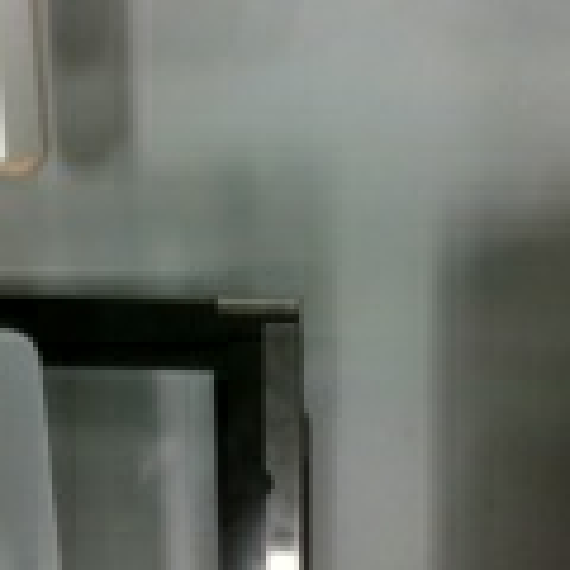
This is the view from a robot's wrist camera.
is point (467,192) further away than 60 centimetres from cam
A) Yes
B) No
B)
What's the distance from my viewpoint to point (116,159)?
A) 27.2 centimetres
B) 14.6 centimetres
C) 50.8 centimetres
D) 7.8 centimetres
A)
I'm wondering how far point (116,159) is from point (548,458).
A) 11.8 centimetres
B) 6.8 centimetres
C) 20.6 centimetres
C)
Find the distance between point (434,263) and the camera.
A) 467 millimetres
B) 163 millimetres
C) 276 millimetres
C)
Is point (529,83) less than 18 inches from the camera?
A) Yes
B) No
A)
